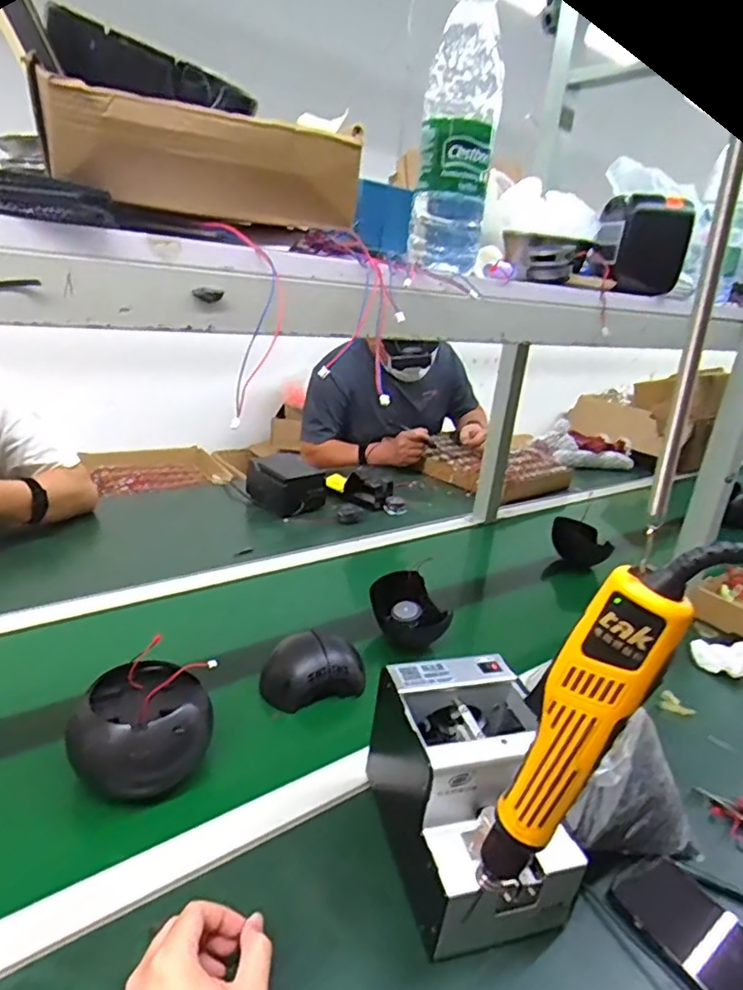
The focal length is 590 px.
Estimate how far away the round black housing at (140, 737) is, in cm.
59.0
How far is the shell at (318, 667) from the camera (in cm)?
73.3
